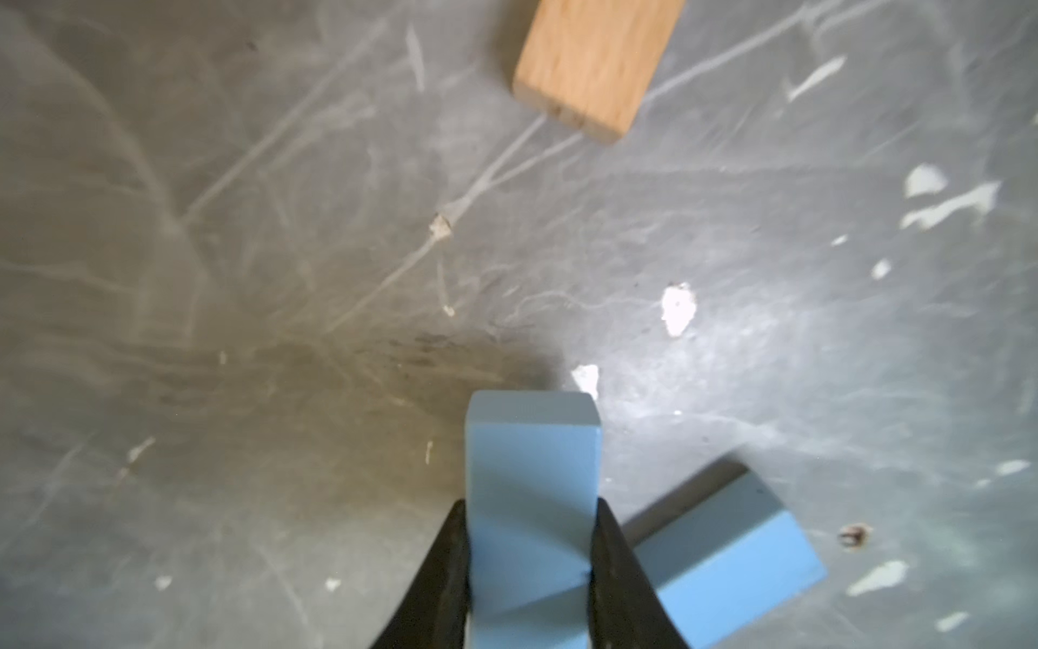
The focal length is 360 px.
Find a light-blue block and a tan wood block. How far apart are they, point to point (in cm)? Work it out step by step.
Light-blue block: pixel (531, 434), depth ≈ 7.4 cm
Tan wood block: pixel (592, 50), depth ≈ 6.8 cm
Offset in the image plane ≈ 7.0 cm
Depth offset = 7.4 - 6.8 = 0.6 cm
Distance = sqrt(offset in the image plane^2 + depth offset^2) = sqrt(7.0^2 + 0.6^2) = 7.0 cm
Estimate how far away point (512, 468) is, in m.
0.075
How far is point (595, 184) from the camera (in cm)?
8.6
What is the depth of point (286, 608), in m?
0.113
